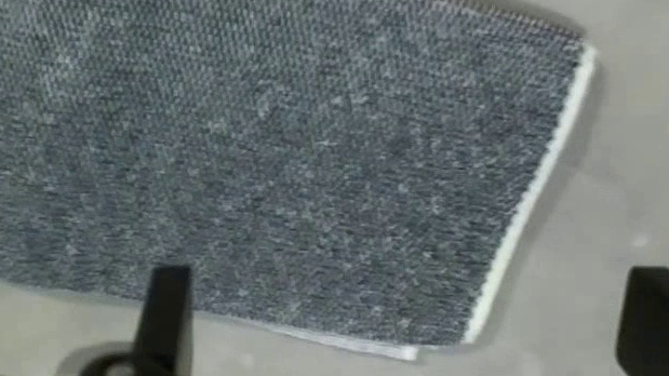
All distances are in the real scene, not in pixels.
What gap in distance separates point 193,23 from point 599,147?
195 millimetres

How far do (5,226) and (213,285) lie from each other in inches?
3.99

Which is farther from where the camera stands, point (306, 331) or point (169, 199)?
point (306, 331)

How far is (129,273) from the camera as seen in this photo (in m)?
0.373

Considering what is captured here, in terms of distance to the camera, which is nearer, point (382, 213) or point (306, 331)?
point (382, 213)

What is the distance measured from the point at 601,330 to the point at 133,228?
24.4 centimetres

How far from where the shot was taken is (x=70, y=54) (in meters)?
0.331

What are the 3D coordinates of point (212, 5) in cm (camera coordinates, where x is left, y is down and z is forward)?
(5.1, -7.6, 32.9)

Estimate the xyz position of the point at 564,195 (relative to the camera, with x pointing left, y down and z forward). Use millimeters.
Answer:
(-109, 4, 390)

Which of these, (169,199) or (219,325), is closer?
(169,199)

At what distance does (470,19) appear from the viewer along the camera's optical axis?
13.27 inches

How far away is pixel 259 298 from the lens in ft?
1.265

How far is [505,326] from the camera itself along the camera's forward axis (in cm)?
41.8

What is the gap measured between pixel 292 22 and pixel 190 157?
75 mm

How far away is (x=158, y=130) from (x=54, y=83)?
0.049 meters

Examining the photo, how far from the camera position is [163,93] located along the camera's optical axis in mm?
341

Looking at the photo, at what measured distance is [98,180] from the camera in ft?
1.161

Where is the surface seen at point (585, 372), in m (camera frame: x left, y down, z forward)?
(-0.132, 0.098, 0.431)

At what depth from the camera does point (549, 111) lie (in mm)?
353

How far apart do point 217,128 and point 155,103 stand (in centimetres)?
2.9

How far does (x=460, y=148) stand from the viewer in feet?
1.180
